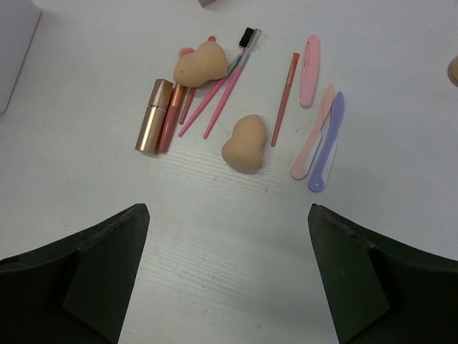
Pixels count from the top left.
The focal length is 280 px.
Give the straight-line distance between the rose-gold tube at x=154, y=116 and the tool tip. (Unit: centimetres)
about 17.7 cm
